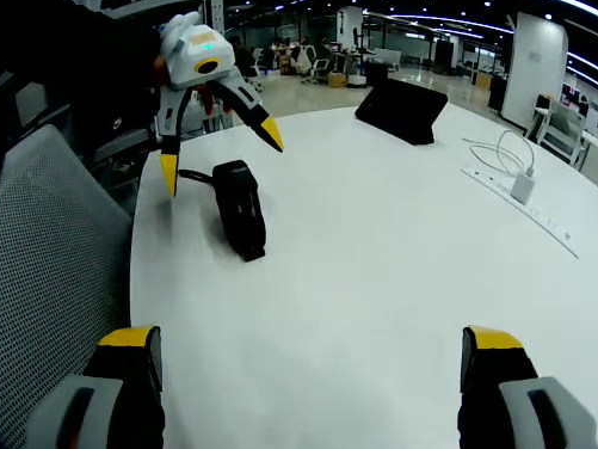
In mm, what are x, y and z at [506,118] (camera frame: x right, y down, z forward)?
(4318, -2135, 3598)

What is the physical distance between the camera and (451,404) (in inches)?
5.53

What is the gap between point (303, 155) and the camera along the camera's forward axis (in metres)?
0.46

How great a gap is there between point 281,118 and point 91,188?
507 mm

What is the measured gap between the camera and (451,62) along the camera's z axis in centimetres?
452.8

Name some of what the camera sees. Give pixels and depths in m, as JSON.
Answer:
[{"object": "tape measure", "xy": [239, 205], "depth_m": 0.255}]

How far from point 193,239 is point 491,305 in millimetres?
359

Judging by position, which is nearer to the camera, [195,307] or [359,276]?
[195,307]

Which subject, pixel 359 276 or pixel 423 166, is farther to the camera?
pixel 423 166

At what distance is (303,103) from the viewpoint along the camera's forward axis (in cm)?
326.7

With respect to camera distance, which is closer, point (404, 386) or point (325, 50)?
point (404, 386)

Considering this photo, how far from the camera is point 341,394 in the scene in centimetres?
16.4

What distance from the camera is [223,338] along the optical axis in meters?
0.20

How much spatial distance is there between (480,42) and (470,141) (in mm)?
6470

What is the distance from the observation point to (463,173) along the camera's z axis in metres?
0.41

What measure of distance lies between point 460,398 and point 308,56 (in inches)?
218.00

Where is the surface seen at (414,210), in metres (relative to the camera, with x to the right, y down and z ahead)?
(0.163, -0.018, 0.331)

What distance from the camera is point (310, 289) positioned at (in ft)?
0.80
